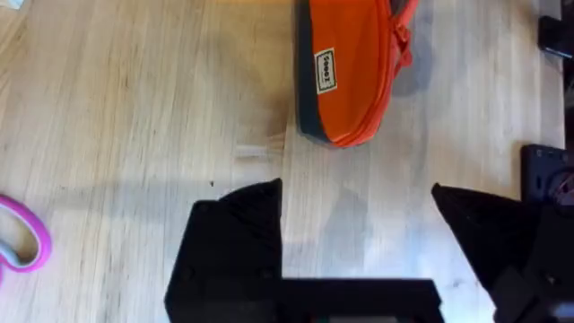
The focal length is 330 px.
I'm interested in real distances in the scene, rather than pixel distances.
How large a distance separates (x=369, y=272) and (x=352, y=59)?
0.204 metres

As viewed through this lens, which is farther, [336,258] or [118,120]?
[336,258]

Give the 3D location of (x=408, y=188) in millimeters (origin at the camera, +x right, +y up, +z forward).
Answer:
(132, -26, 349)

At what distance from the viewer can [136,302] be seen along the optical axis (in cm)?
27.1

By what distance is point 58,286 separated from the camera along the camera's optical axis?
259mm

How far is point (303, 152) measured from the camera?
0.323 metres

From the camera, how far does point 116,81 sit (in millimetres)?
287

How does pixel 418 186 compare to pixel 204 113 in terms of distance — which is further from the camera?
pixel 418 186

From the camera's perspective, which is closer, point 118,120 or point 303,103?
point 118,120

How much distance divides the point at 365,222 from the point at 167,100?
22.4 cm

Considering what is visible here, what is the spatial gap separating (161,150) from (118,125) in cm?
4.2

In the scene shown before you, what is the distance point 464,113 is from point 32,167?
43.2cm

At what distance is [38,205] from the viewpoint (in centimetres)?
26.2

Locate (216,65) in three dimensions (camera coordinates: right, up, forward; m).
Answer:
(-0.065, 0.094, 0.311)

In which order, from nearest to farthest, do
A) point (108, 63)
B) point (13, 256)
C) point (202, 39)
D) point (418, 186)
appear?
point (13, 256) → point (108, 63) → point (202, 39) → point (418, 186)

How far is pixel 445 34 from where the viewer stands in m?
0.385

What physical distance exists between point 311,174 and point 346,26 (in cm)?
13.7

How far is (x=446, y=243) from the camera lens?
1.155 feet

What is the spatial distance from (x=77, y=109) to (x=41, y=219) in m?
0.094

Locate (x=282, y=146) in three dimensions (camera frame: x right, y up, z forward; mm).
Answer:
(-1, 18, 318)

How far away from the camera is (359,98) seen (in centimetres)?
26.7

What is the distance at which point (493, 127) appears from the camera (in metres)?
0.388

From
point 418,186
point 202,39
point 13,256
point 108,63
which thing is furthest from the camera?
point 418,186
